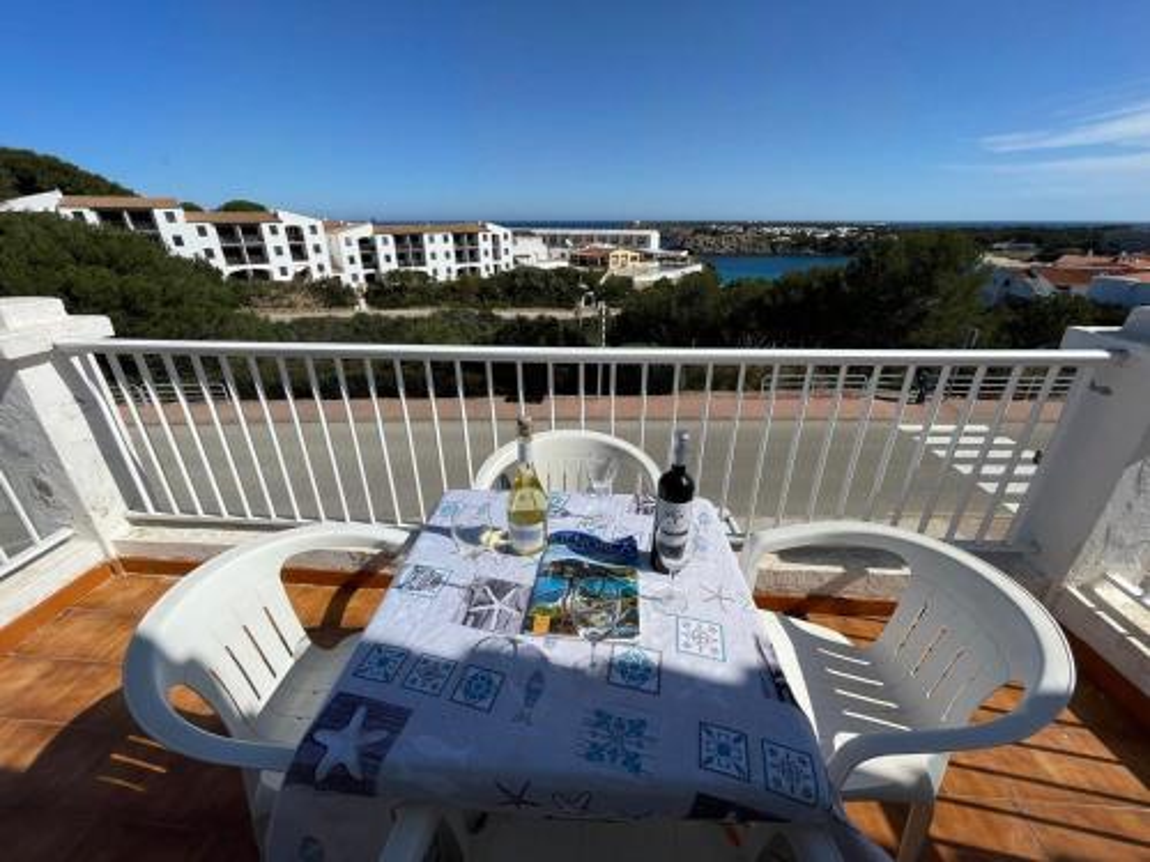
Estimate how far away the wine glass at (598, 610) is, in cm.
104.9
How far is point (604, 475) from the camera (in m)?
1.71
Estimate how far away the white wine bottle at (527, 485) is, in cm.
120.5
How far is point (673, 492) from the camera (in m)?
1.08
